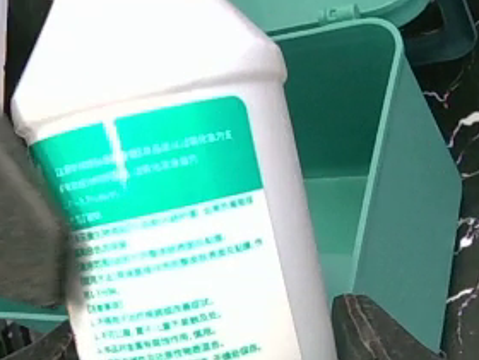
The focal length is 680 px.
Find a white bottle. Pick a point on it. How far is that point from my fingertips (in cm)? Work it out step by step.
Where the fingertips would meet: pixel (231, 305), depth: about 14.9 cm
White bottle: pixel (151, 112), depth: about 9.3 cm
Ahead = object depth - fingertip depth = 9.3 - 14.9 = -5.6 cm
Right of the fingertips: about -0.8 cm
Down from the fingertips: about -3.3 cm
Total distance = sqrt(ahead^2 + right^2 + down^2) = sqrt((-5.6)^2 + (-0.8)^2 + (-3.3)^2) = 6.5 cm
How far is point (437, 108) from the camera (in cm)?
41.9
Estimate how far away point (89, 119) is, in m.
0.094
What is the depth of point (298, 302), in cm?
10.3
